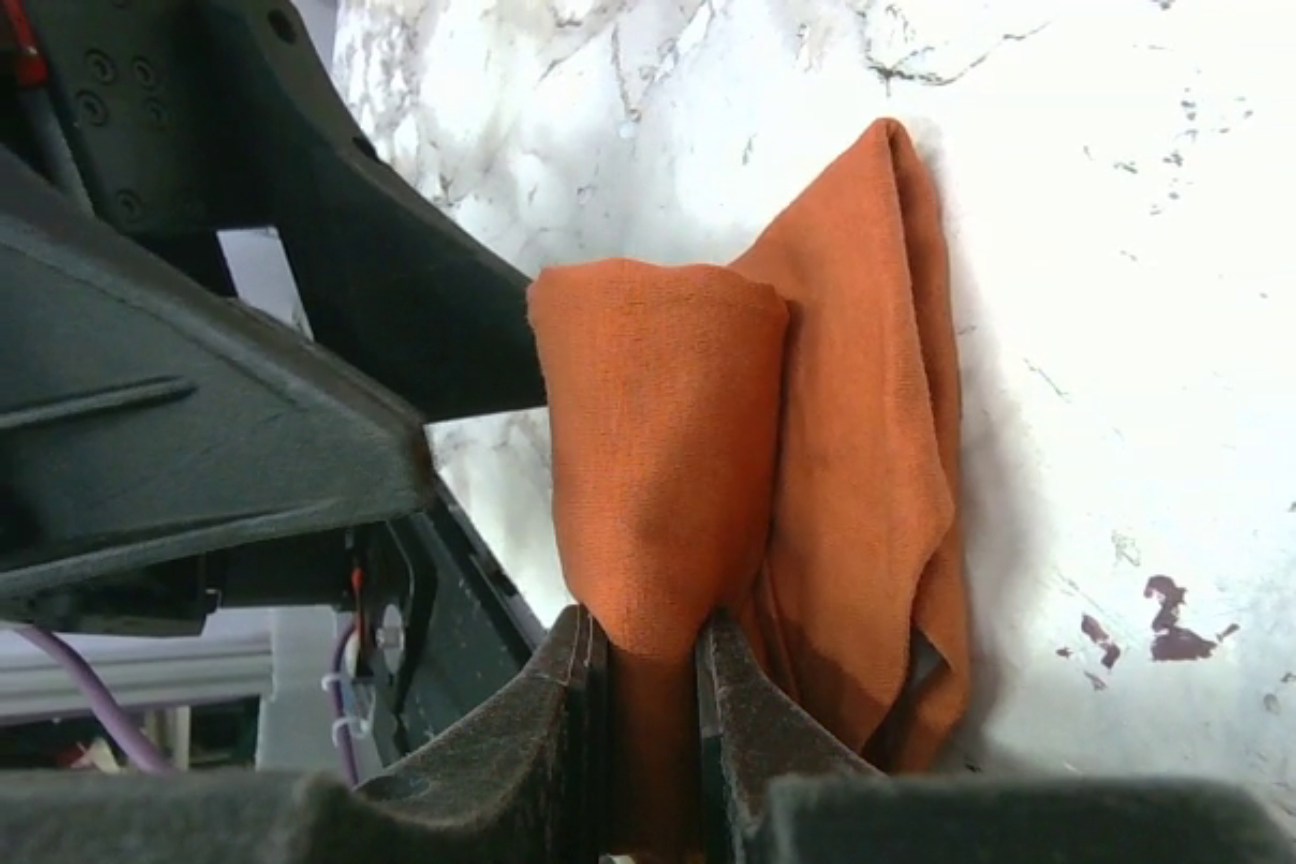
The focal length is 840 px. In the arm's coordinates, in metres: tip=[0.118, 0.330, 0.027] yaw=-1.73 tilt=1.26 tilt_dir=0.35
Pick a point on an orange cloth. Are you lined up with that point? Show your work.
Orange cloth: pixel (756, 412)
Spot straight below the gripper: (745, 628)
Offset right in the image ≈ 0.029 m
Offset up in the image ≈ 0.034 m
Image right, in the arm's axes = (cos(yaw), sin(yaw)) = (cos(-1.73), sin(-1.73)) = (-0.159, -0.987)
Image up, in the arm's axes = (-sin(yaw), cos(yaw)) = (0.987, -0.159)
Move = offset right × image right + offset up × image up = 0.029 × (-0.159, -0.987) + 0.034 × (0.987, -0.159) = (0.029, -0.034) m
Goal = tip + move = (0.118, 0.330) + (0.029, -0.034) = (0.147, 0.296) m
Distance to move = √(0.029² + (-0.034)²) = 0.045 m
Lined up (within 0.02 m)? 0.045 ≥ 0.02, so no
